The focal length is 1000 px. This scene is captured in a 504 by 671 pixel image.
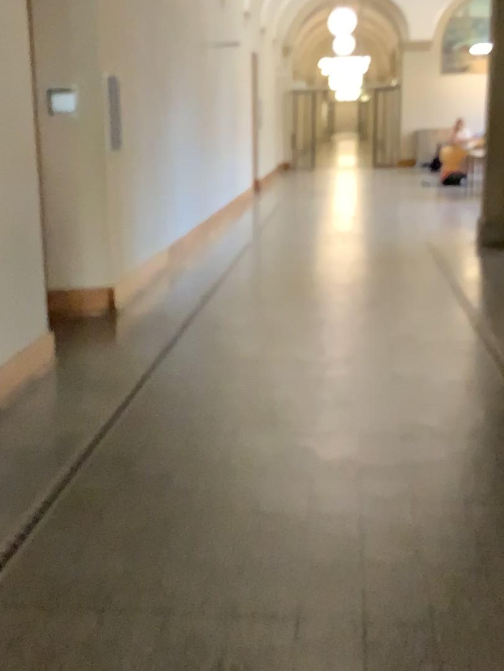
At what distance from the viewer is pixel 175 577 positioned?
3291 mm

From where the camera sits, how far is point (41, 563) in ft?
11.1

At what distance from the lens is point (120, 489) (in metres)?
4.06

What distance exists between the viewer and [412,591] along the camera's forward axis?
3.18 metres

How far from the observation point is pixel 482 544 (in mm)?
3526

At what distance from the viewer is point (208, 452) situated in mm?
4492

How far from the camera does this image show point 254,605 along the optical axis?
3.10 m

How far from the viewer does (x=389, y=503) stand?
12.8 ft
